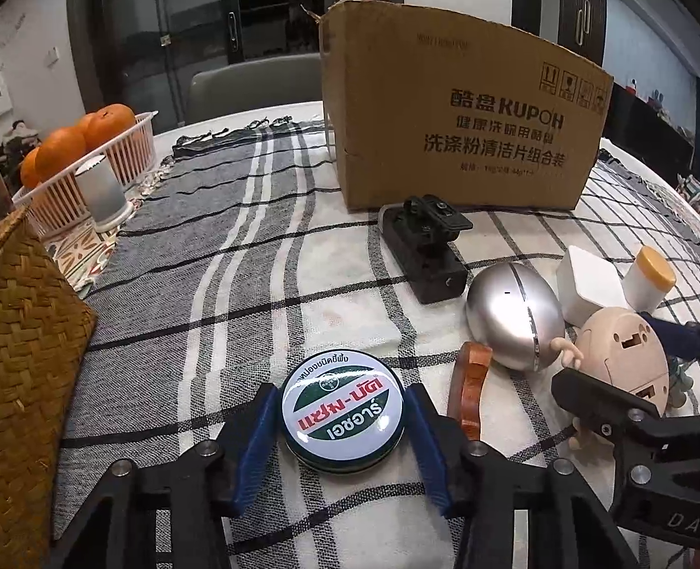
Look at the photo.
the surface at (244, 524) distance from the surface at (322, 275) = 5.3 inches.
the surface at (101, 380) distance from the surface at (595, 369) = 9.6 inches.
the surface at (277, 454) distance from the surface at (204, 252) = 5.8 inches.
